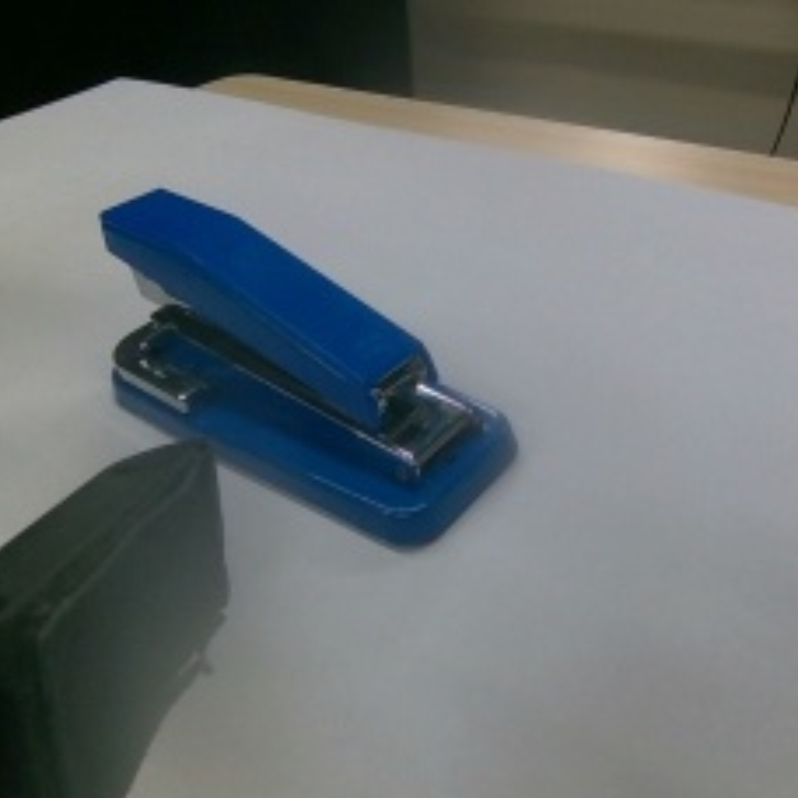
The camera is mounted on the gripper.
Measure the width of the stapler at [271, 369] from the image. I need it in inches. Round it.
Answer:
2 in
